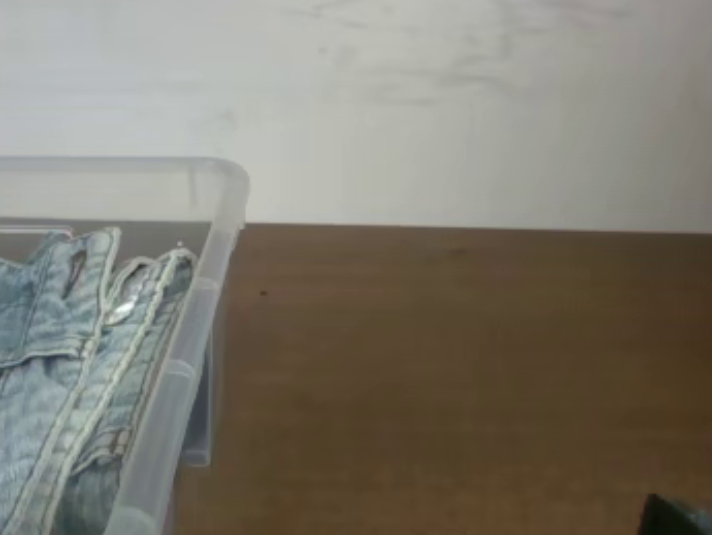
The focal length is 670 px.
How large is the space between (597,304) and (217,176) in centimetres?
31.7

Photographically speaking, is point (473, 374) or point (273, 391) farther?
point (473, 374)

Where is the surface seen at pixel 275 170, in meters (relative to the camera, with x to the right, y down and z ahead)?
(-0.074, -0.087, 0.606)

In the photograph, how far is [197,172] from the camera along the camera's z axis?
0.342 meters

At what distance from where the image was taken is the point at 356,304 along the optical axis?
1.633 feet

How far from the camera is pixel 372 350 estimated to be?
44.5cm

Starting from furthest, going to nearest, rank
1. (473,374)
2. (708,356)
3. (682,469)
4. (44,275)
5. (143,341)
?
(708,356) > (473,374) > (682,469) > (44,275) > (143,341)

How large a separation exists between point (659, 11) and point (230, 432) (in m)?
0.467

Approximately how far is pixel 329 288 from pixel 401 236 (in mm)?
122

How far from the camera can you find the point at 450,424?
383mm

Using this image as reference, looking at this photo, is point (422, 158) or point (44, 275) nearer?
point (44, 275)

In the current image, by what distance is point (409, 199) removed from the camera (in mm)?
626

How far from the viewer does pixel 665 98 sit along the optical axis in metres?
0.599

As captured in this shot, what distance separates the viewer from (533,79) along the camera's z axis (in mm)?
585

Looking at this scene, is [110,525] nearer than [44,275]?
Yes

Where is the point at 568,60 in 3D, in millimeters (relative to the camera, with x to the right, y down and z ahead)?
(169, -167, 581)

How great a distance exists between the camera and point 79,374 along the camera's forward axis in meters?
0.234

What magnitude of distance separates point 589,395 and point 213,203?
0.250 metres

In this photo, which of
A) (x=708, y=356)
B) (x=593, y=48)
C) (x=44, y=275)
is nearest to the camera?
(x=44, y=275)

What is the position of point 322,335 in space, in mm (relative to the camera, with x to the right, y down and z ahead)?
(-24, 47, 457)

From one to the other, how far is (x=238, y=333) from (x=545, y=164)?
325 millimetres

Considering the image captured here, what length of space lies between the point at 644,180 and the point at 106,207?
18.88 inches

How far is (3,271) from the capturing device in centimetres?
31.5
